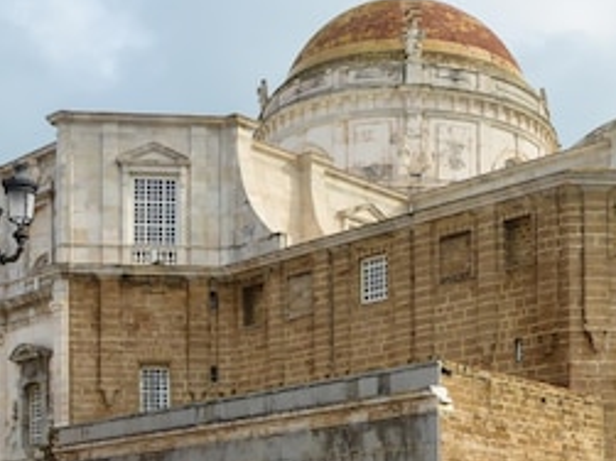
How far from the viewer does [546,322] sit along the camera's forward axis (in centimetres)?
3749

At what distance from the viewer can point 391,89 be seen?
60210 mm

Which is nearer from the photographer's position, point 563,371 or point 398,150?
point 563,371

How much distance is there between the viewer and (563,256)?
37316mm

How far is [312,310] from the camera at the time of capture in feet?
144

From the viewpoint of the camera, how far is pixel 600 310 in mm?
36992

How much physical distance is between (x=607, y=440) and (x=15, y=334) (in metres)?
20.1

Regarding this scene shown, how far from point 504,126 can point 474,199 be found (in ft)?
74.8

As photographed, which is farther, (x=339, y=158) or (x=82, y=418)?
(x=339, y=158)

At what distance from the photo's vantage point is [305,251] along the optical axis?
44.4 m

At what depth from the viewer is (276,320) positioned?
45154mm

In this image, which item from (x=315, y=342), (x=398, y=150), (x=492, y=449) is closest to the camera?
(x=492, y=449)

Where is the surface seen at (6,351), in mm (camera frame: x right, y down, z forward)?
(-8861, 3580, 50216)

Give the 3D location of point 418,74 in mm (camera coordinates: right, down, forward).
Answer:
(3967, -5594, 60601)

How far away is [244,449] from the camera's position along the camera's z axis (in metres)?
35.9

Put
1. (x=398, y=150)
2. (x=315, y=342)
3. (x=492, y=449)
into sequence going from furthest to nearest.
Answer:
(x=398, y=150) → (x=315, y=342) → (x=492, y=449)

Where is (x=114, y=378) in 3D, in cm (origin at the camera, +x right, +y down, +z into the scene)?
(-529, 406, 4648)

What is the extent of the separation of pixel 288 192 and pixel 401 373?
17945mm

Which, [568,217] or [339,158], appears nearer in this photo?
[568,217]

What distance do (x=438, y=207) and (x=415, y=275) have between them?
1.77 metres

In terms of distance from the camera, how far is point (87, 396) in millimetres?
46391

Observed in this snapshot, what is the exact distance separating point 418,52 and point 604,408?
26515mm

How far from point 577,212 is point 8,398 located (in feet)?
67.3
